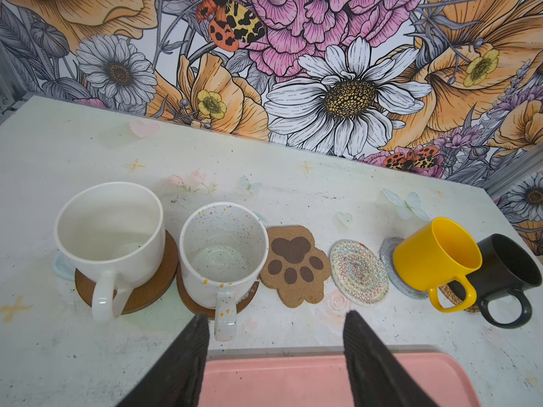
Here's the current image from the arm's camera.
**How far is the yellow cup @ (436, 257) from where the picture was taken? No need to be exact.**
roughly 0.32 m

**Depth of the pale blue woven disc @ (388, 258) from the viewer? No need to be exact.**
roughly 0.41 m

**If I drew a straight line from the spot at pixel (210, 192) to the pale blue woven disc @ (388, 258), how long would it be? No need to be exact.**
roughly 0.33 m

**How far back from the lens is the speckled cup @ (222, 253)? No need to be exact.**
roughly 0.32 m

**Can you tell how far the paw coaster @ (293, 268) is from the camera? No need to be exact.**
roughly 0.35 m

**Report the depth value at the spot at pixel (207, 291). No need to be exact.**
roughly 0.22 m

